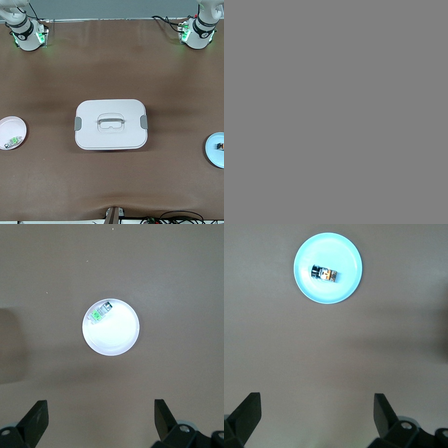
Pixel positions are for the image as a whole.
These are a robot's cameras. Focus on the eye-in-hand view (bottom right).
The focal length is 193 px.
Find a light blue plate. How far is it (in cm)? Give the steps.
Location: (333, 292)
Opposite edges: (303, 243), (352, 293)
Apparent size = √((352 - 303)² + (293 - 243)²) = 70 px
Real size ≈ 18.7 cm
Depth = focal length × real size / apparent size = 193 × 18.7 / 70 = 51.6 cm
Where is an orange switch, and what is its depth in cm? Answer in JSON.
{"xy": [324, 272], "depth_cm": 50.5}
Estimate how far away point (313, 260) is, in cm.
53.0
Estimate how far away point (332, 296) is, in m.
0.55
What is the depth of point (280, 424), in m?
0.66
